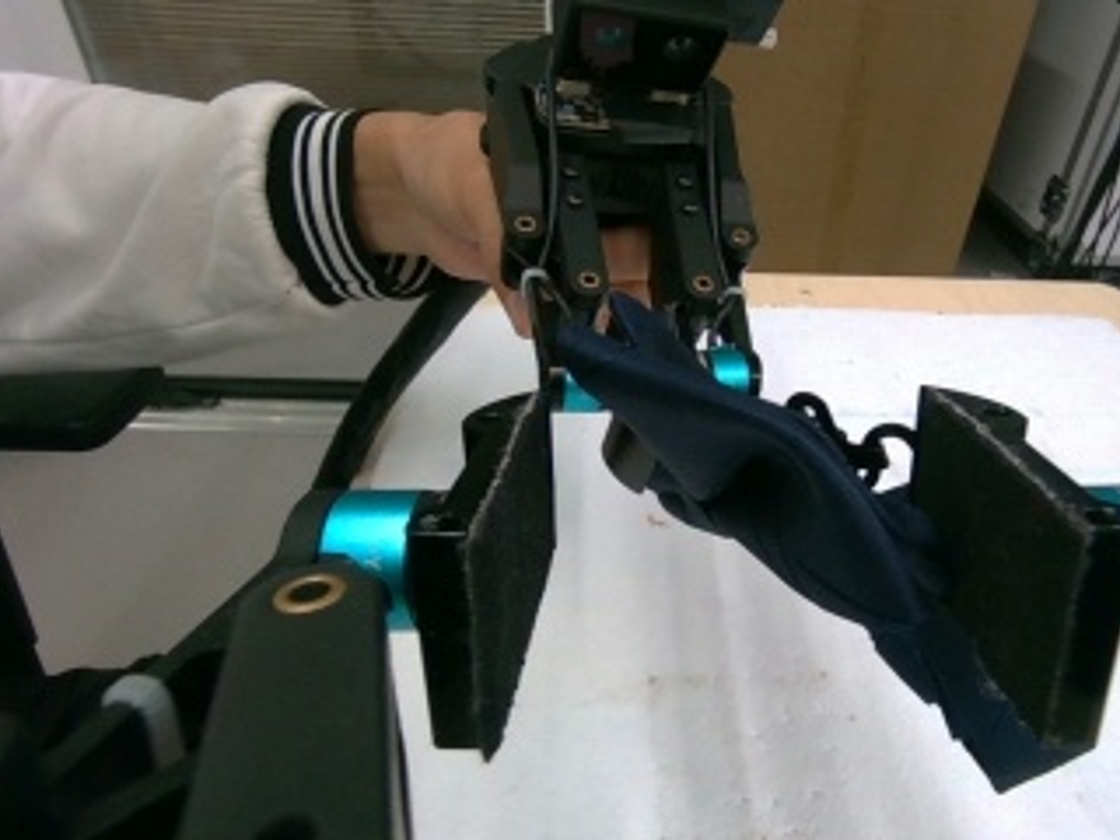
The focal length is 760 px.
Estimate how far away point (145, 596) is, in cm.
118.9
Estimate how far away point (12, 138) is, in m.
0.300
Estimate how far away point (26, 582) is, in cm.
120.5
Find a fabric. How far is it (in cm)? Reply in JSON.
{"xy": [117, 229], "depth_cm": 30.6}
